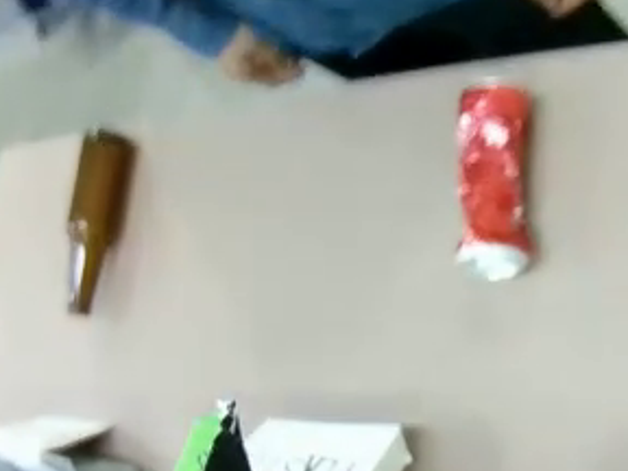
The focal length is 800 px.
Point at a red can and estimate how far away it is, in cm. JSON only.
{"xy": [493, 118], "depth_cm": 53.4}
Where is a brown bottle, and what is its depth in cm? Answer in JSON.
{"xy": [105, 155], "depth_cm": 76.1}
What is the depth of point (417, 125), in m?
0.621
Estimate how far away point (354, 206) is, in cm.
63.3
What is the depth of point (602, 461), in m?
0.487
